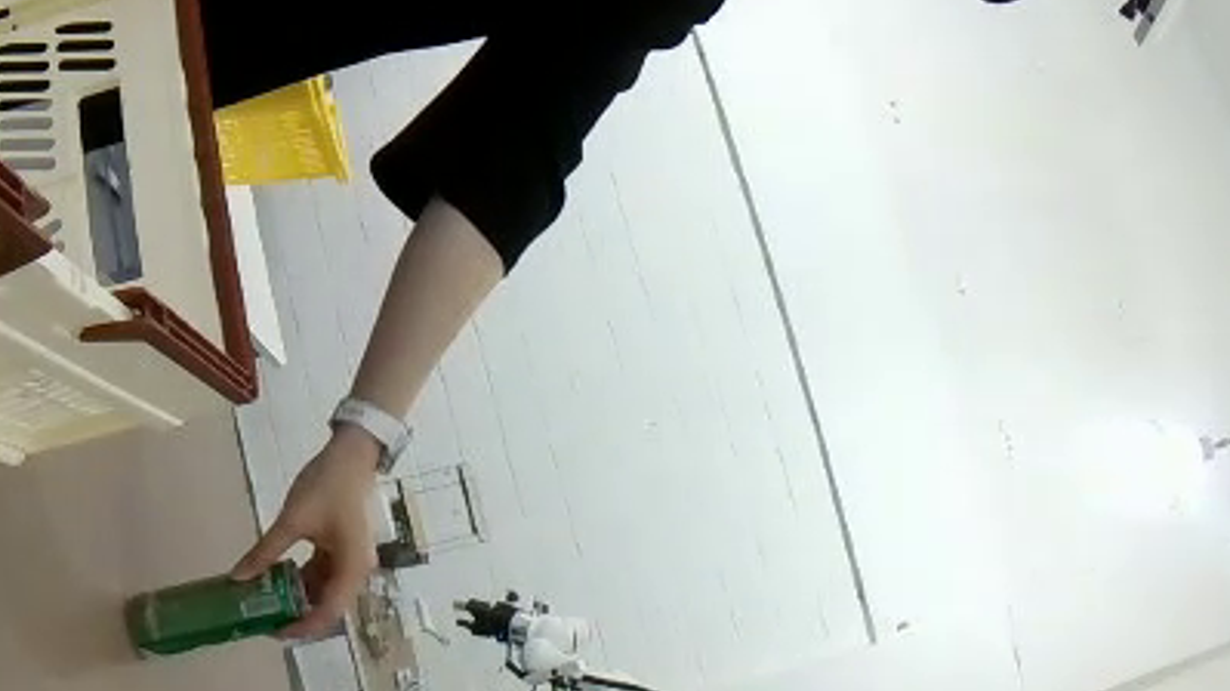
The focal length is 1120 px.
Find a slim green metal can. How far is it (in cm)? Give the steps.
Position in the image: (195, 615)
Edge pixels: (130, 629), (302, 592)
Span in the image = √((302 − 130)² + (629 − 592)²) = 176 px
True span ≈ 13.2 cm
Depth = focal length × true span ÷ span in the image = 1120 × 13.2 ÷ 176 = 84.0 cm
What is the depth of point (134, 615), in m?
0.81
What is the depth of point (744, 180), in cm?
426.4
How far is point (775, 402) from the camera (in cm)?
421.5
